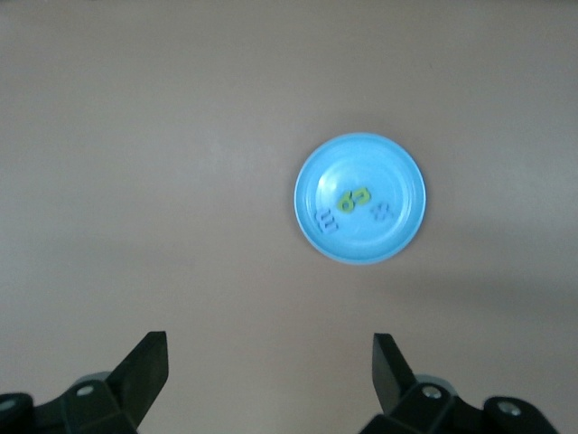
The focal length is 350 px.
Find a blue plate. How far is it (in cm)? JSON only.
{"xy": [359, 189], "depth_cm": 55.6}
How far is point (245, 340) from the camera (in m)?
0.619
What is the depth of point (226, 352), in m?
0.627
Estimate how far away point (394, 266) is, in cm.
56.4
